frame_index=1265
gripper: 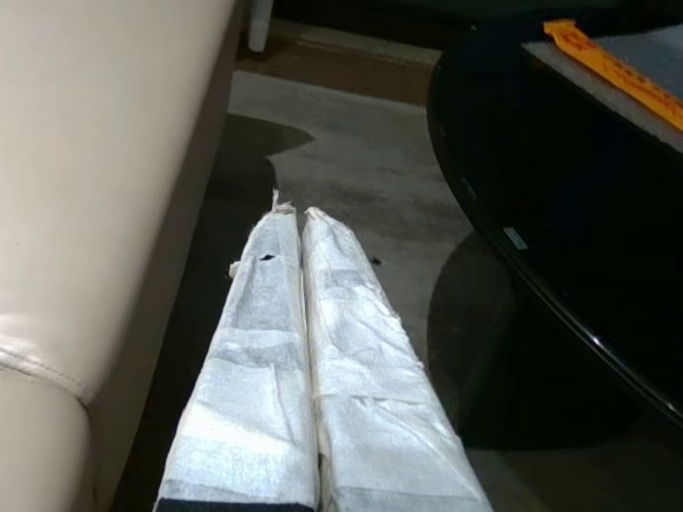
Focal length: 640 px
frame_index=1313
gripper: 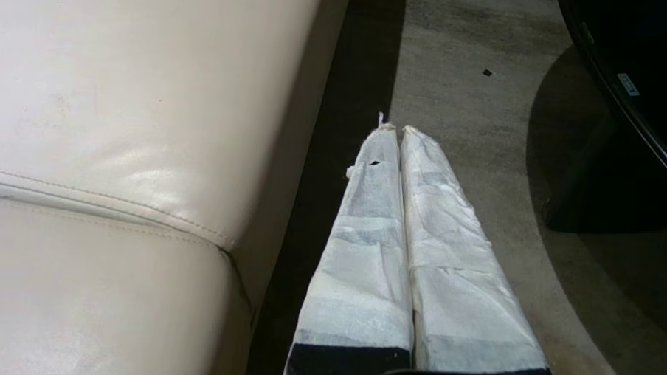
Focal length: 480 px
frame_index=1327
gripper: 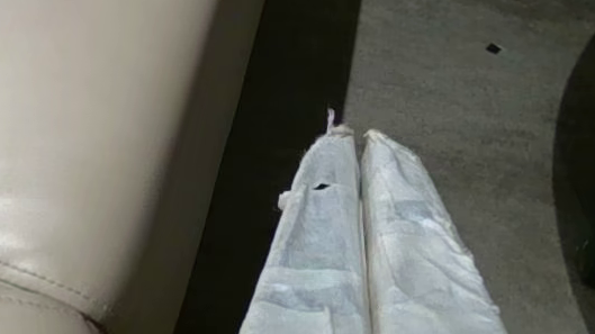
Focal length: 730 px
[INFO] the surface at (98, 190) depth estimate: 340 mm
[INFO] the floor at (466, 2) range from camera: 1076 mm
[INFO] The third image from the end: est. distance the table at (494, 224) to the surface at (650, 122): 321 mm
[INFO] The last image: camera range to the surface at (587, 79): 1016 mm
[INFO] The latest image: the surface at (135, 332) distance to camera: 366 mm
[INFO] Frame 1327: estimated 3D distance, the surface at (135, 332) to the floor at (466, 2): 846 mm
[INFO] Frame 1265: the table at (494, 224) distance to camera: 559 mm
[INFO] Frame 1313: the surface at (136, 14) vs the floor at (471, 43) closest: the surface at (136, 14)
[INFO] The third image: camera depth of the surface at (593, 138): 957 mm
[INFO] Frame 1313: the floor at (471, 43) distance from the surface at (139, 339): 957 mm
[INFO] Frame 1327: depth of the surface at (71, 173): 339 mm
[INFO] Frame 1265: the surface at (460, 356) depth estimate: 1051 mm
